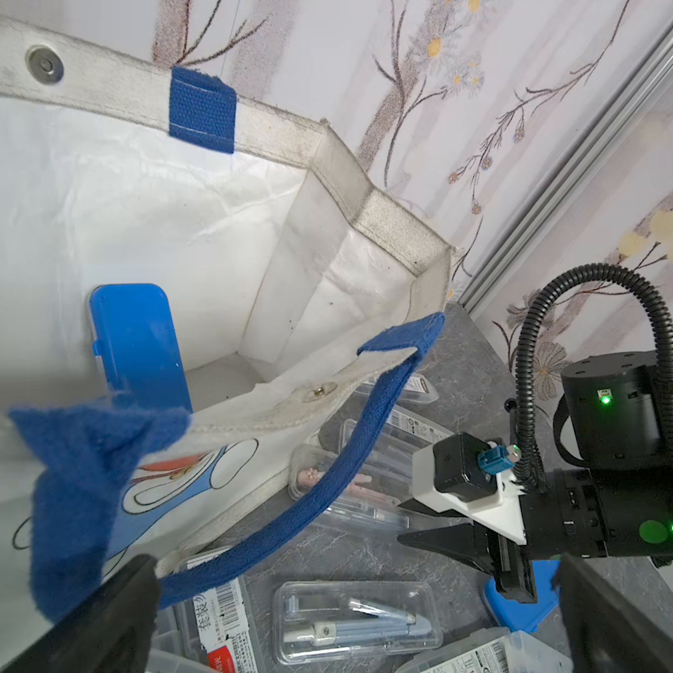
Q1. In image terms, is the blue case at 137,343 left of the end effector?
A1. Yep.

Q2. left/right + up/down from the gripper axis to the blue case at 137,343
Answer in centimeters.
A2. 14.8cm left, then 2.9cm down.

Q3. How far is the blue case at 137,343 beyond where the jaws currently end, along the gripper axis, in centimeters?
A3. About 17.7cm.

